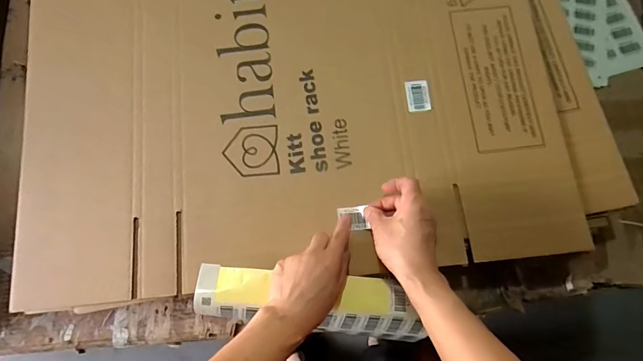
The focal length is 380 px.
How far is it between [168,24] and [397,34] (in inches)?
13.24

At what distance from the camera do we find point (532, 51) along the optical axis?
53.6 centimetres

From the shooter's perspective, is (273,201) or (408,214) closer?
(408,214)

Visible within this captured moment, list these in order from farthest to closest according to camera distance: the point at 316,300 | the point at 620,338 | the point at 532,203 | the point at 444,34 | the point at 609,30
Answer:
1. the point at 620,338
2. the point at 609,30
3. the point at 444,34
4. the point at 532,203
5. the point at 316,300

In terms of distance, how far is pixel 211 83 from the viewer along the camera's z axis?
0.547m

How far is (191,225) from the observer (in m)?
0.501

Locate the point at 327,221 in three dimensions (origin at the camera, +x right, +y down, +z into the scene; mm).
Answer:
(8, 55, 513)

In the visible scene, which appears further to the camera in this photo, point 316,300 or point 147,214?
point 147,214

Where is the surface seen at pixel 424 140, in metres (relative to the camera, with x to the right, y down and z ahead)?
(0.138, -0.054, 0.513)

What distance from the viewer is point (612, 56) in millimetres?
617

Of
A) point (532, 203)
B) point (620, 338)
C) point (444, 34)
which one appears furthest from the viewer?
point (620, 338)

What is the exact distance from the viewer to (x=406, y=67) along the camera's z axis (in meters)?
0.536

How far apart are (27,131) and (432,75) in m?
0.570

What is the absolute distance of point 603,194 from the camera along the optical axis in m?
0.486

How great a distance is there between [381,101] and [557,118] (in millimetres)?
236

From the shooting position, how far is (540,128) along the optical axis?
0.513m

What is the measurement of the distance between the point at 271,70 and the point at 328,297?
12.60 inches

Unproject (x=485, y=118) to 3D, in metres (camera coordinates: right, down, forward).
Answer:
(0.221, -0.084, 0.515)

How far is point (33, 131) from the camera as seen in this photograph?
20.94 inches

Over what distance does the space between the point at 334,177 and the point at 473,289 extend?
26.2cm

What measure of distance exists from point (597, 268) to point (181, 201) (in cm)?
60.6

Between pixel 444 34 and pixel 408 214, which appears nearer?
pixel 408 214

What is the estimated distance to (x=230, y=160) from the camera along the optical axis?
0.517m
